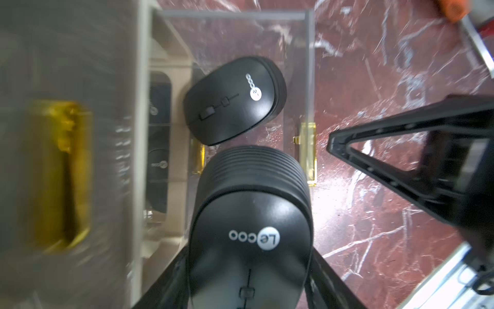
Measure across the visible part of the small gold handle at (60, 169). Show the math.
True size: about 5.0 cm
Endpoints: (60, 250), (61, 101)
Size in pixels = sqrt((61 - 60)^2 + (250 - 101)^2) = 149 px
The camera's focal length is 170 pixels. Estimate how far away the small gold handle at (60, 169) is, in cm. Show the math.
Depth = focal length * true size / size in pixels = 170 * 5.0 / 149 = 5.7 cm
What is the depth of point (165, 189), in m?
0.182
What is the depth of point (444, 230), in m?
0.257
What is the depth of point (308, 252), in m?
0.075
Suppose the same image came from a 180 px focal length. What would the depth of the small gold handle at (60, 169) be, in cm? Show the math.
Depth = focal length * true size / size in pixels = 180 * 5.0 / 149 = 6.0 cm
